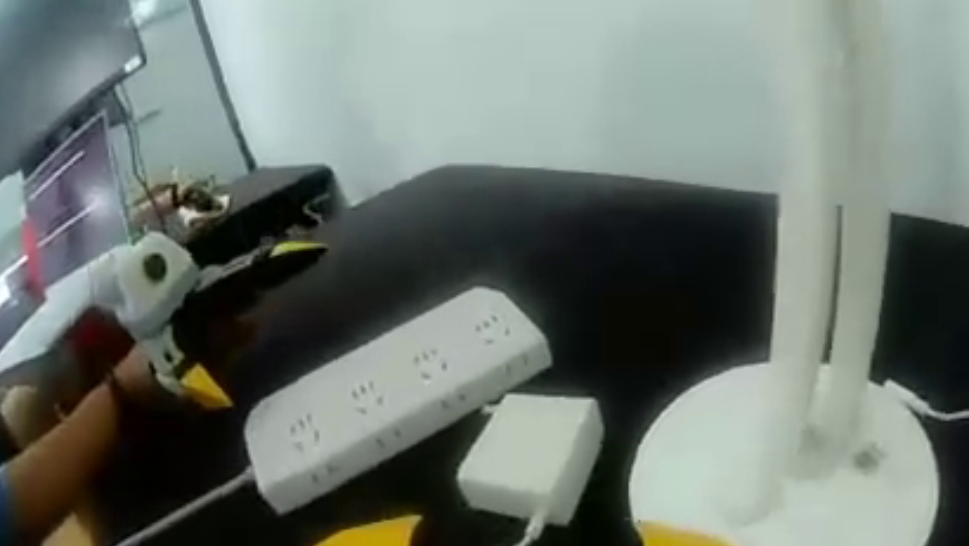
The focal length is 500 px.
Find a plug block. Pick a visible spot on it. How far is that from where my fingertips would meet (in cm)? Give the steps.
Where the fingertips would meet: at (569, 499), depth ≈ 12.8 cm
Plug block: at (530, 455), depth ≈ 22.4 cm
Ahead = object depth - fingertip depth = 22.4 - 12.8 = 9.6 cm
Right of the fingertips ≈ -1.0 cm
Down from the fingertips ≈ 1.9 cm
Distance = √(ahead² + right² + down²) = √(9.6² + (-1.0)² + 1.9²) = 9.8 cm
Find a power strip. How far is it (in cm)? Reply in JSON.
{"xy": [395, 395], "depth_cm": 28.4}
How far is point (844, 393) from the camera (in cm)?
17.5
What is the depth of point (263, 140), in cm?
194.2
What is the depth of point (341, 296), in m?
0.498
